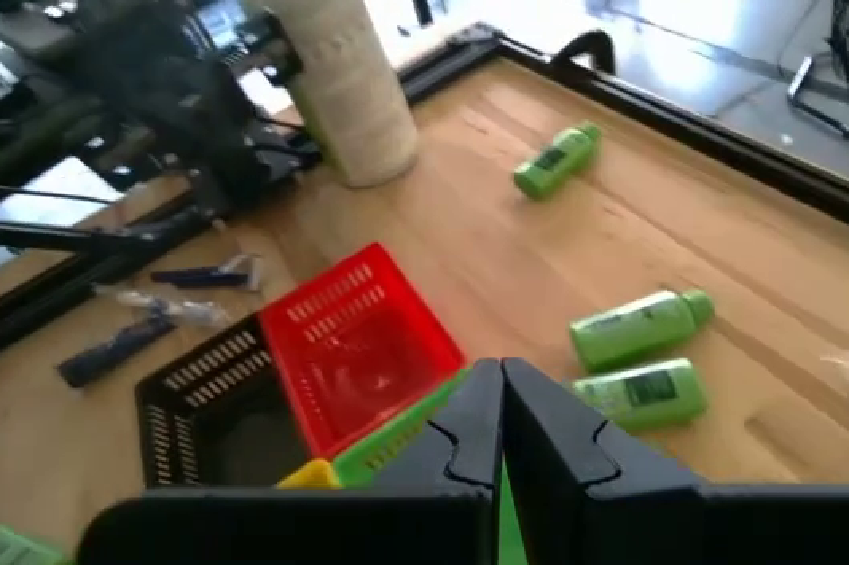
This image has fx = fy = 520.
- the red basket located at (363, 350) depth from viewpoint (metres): 0.428
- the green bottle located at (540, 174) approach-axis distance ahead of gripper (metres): 0.390
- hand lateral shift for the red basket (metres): 0.090 left
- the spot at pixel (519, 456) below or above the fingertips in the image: below
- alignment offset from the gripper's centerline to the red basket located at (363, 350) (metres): 0.090 left, 0.145 down
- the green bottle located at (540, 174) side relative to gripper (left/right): right
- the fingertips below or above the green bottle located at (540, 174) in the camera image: below
